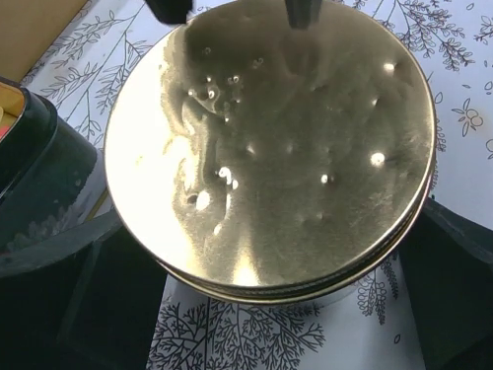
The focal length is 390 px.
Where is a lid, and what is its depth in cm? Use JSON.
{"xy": [269, 151], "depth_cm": 9.1}
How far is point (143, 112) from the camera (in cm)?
9.9
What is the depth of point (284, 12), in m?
0.108
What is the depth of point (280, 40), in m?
0.104
